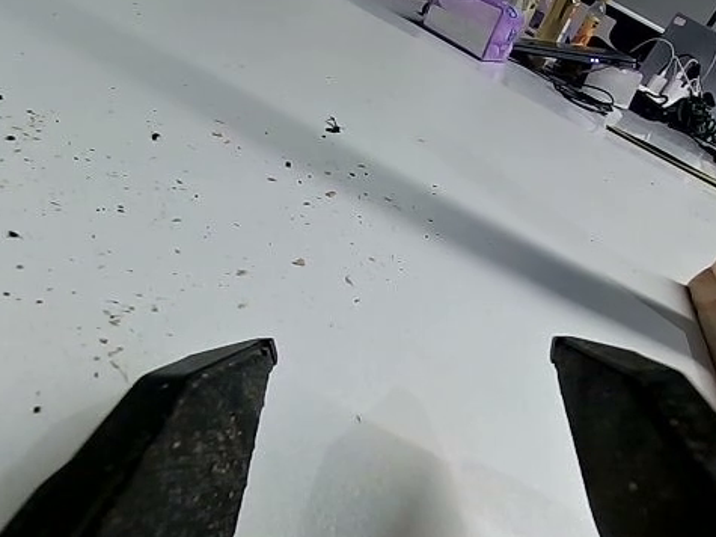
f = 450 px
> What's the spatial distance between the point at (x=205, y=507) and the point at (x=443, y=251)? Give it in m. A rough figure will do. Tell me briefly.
Around 0.14 metres, point to point.
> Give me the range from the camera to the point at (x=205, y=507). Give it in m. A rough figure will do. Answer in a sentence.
The camera is 0.07 metres from the point at (x=205, y=507).
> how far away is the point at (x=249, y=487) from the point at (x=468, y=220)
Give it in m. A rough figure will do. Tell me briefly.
Straight line: 0.16 metres.
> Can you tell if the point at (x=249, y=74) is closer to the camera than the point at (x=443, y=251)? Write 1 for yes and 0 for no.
0
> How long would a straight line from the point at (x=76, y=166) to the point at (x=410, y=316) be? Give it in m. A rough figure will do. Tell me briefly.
Around 0.11 metres, point to point.
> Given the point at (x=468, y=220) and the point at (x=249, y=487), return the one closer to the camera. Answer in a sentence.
The closer one is the point at (x=249, y=487).
